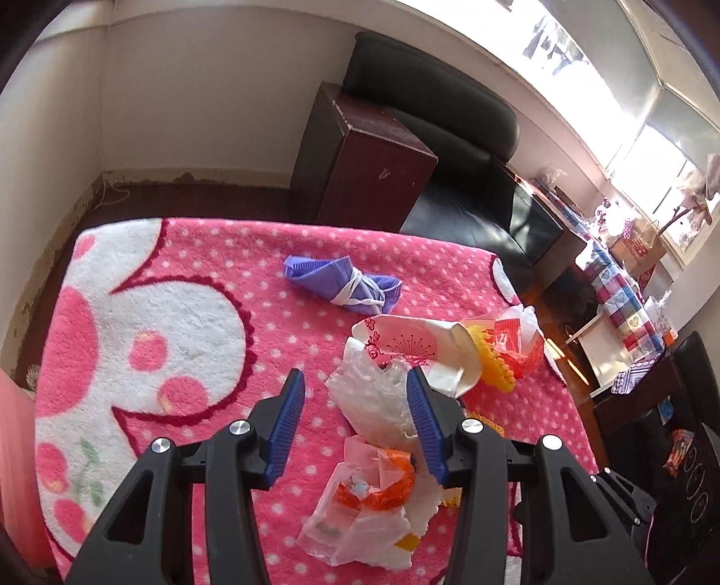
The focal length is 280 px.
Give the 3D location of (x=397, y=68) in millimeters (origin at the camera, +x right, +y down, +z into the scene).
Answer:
(135, -812, 684)

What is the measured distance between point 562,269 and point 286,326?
104.2 cm

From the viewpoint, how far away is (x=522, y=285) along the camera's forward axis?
79.6 cm

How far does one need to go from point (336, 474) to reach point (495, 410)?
171 mm

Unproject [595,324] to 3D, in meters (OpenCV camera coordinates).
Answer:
(1.329, 0.104, 1.134)

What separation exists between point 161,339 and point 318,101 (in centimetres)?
94.2

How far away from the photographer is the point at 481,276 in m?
0.333

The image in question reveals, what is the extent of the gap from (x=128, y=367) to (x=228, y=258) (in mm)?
122

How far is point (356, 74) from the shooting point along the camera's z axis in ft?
2.230

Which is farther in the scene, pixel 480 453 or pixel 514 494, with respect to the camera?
pixel 514 494

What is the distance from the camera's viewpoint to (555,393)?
0.257 metres

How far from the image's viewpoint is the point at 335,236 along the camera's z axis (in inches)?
10.37

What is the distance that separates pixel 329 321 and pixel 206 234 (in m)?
0.133

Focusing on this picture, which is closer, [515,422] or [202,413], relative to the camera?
[202,413]

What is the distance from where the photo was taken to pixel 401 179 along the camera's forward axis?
1.575ft

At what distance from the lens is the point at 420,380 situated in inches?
4.25

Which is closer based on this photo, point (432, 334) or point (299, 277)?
point (432, 334)

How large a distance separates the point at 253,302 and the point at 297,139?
109.4 cm

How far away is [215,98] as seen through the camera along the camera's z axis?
74.7 cm

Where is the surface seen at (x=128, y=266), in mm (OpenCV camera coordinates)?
(-184, -32, 165)

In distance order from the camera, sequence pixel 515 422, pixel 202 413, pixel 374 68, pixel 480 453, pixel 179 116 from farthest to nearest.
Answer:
pixel 179 116 → pixel 374 68 → pixel 515 422 → pixel 202 413 → pixel 480 453

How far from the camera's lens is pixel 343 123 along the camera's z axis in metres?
0.427

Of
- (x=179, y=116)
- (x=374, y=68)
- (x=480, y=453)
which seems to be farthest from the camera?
(x=179, y=116)
